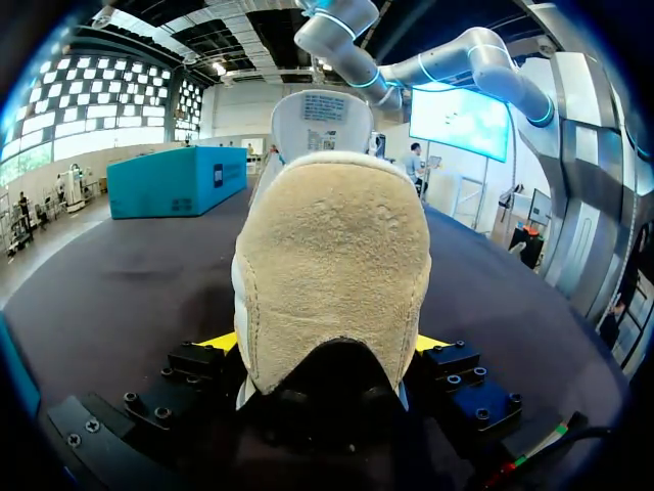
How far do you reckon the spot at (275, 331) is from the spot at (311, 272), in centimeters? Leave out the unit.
2.4
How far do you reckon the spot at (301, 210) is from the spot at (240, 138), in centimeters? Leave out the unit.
692.4
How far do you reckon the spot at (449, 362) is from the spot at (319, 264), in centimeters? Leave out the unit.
6.4
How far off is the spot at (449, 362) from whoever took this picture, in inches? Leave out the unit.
2.6
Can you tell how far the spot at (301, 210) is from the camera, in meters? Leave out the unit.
0.064
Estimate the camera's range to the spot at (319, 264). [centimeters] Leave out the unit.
6.5
